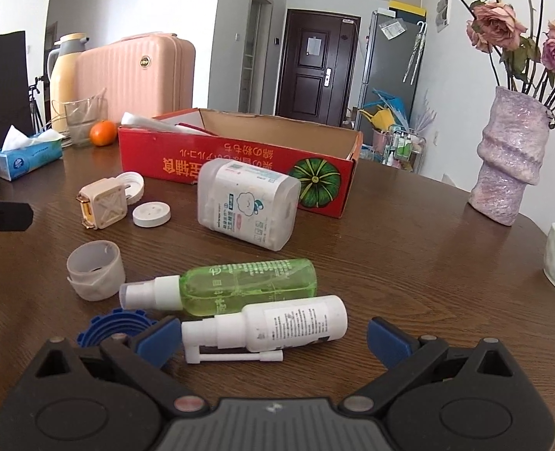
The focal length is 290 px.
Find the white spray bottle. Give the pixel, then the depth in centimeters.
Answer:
(294, 322), 15.3 centimeters

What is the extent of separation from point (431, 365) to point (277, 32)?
15.589 ft

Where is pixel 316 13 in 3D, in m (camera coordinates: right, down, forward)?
(0.607, -3.390, 3.634)

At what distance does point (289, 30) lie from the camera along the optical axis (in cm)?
388.7

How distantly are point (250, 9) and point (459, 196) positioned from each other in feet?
12.390

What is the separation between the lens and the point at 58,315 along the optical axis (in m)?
0.154

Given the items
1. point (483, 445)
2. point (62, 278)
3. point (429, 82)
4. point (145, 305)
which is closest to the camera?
point (483, 445)

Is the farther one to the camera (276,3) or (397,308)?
(276,3)

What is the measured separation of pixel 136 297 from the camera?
0.160 meters

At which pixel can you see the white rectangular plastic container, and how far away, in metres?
(249, 204), 0.233 metres

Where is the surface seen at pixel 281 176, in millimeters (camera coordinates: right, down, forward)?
(4, -41, 236)

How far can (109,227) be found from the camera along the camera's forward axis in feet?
0.844

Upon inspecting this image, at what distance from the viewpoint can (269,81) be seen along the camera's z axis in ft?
13.195

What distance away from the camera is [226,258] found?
0.238m

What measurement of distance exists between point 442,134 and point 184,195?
5.390 ft

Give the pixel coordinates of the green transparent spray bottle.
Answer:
(244, 283)

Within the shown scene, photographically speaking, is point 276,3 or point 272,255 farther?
point 276,3

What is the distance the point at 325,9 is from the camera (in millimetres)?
3552

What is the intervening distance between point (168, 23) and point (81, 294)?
10.507ft

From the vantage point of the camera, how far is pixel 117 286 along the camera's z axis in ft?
0.604
